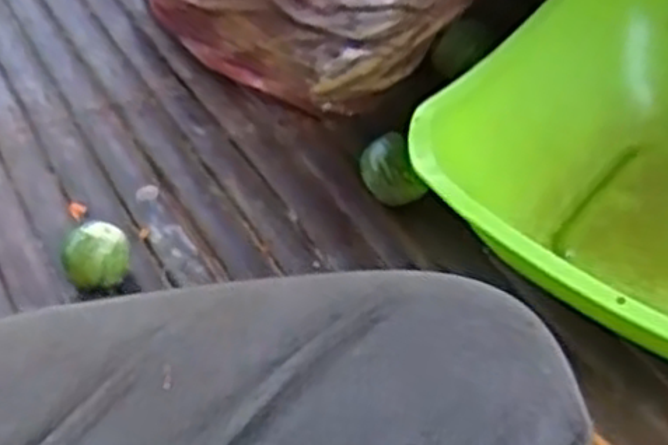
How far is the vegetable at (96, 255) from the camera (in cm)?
54.7
